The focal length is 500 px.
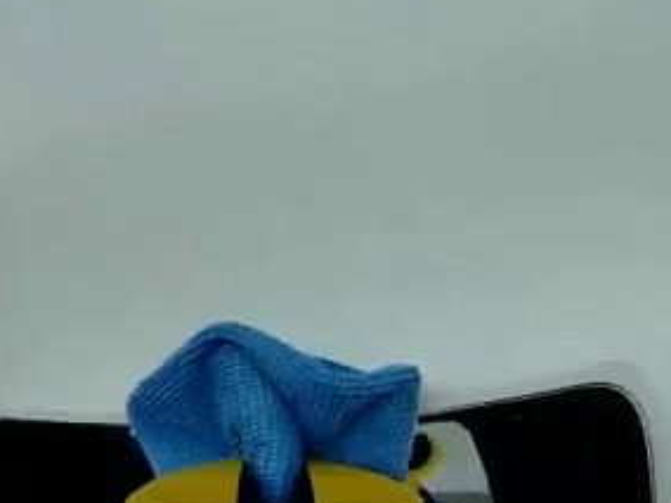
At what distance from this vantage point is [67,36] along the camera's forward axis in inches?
9.47

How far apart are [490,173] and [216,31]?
14.2 cm

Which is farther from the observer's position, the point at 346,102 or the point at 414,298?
the point at 346,102

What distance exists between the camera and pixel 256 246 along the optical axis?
6.45 inches

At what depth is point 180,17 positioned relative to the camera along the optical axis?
0.734 feet

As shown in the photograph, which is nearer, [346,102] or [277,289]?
[277,289]

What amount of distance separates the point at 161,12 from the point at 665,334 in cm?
26.4

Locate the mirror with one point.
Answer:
(41, 499)

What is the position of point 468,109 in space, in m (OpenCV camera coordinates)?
(0.050, -0.051, 0.172)

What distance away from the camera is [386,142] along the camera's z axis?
172mm

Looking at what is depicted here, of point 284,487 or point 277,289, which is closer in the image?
point 284,487

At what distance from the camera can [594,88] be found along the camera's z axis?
0.551 feet

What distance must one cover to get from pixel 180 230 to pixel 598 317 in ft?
0.470

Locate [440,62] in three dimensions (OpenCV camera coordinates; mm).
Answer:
(43, -73, 184)

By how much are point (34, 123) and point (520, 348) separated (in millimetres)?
239

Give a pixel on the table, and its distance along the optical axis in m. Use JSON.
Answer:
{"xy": [407, 69], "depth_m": 0.184}

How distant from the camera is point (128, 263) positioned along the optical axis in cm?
17.0

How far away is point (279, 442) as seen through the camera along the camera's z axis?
101 mm

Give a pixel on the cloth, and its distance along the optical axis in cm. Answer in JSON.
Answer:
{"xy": [272, 402], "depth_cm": 10.5}

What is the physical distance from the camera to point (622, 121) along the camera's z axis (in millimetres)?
160
